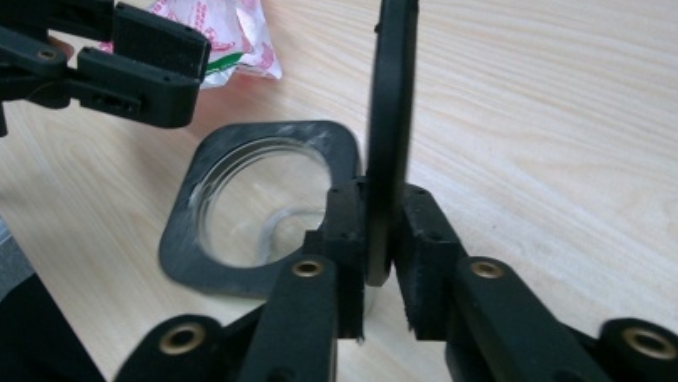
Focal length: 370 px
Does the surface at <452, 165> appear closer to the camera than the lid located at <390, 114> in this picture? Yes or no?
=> no
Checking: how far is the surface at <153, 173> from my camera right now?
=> approximately 0.272 m
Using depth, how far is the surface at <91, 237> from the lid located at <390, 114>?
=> approximately 0.268 m
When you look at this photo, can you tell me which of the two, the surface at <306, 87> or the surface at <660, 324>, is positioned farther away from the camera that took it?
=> the surface at <306, 87>
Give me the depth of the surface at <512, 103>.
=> approximately 0.238 m
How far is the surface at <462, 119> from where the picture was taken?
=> approximately 0.239 m
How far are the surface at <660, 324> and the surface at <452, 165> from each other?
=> approximately 0.124 m
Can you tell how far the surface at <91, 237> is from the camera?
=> approximately 0.255 m
